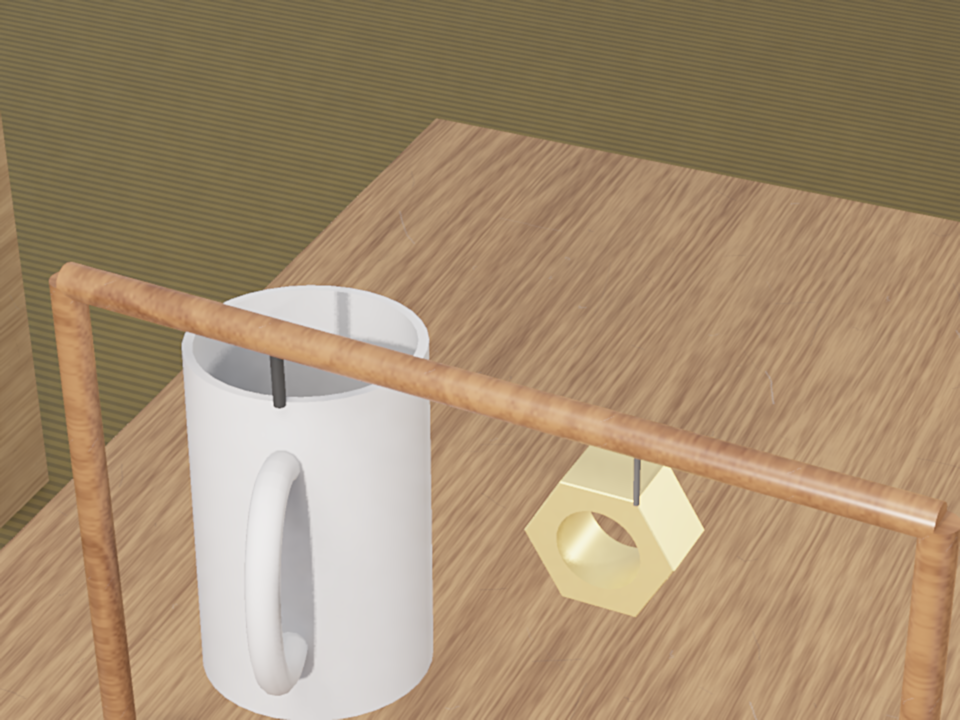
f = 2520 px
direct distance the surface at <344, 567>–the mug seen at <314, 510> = 22 mm
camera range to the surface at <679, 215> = 1627 mm
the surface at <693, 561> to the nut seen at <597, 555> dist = 631 mm
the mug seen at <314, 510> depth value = 725 mm
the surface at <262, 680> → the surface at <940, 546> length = 205 mm
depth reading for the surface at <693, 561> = 1318 mm
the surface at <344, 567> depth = 736 mm
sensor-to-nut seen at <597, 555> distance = 694 mm
